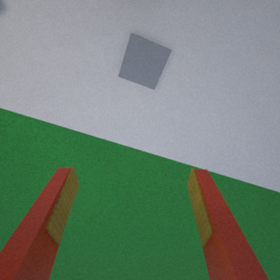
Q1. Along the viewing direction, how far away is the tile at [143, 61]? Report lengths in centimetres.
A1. Around 30.3cm.

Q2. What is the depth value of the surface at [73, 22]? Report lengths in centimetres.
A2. Around 27.0cm.

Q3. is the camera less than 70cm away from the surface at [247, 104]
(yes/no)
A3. Yes.

